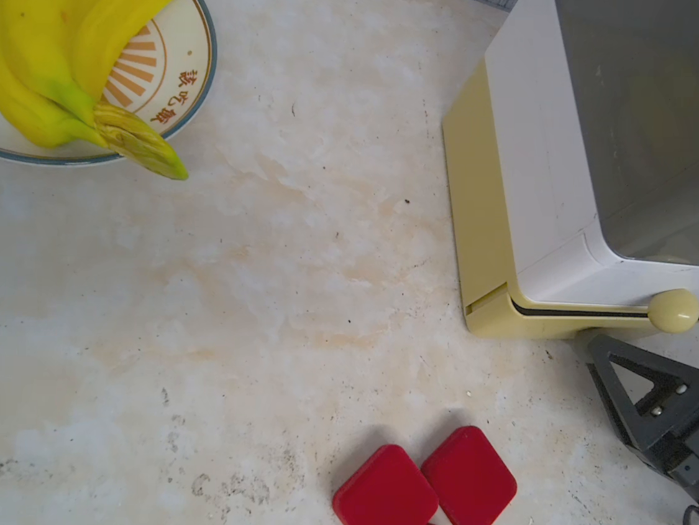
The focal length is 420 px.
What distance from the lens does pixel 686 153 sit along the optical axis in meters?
0.178

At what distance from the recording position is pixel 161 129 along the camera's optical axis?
0.303 metres

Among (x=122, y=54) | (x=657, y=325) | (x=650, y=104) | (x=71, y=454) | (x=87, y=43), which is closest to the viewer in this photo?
(x=650, y=104)

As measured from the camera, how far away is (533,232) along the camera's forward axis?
0.860 feet

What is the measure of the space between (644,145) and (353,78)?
261 mm

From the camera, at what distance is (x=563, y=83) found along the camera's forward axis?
0.823 feet

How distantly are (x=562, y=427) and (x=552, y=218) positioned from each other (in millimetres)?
187

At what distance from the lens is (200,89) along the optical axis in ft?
1.042

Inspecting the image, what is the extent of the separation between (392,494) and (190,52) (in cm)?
33.1

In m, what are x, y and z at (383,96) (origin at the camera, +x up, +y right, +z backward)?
(0.139, 0.033, -0.400)

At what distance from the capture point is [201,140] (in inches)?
13.07

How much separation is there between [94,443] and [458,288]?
0.913ft

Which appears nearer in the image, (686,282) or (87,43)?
(686,282)

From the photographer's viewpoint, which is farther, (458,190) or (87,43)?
(458,190)

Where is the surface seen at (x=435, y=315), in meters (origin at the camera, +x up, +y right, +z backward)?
(-0.042, 0.072, -0.336)

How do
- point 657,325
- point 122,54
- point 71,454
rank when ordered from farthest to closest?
point 122,54 > point 657,325 > point 71,454

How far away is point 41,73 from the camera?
252 millimetres

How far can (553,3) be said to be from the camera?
269mm

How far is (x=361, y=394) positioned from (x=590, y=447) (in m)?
0.210

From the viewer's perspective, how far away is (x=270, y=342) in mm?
293

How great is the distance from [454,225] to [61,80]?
283 mm

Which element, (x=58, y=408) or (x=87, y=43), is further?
(x=87, y=43)

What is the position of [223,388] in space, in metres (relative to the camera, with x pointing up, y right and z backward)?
(-0.080, -0.082, -0.274)
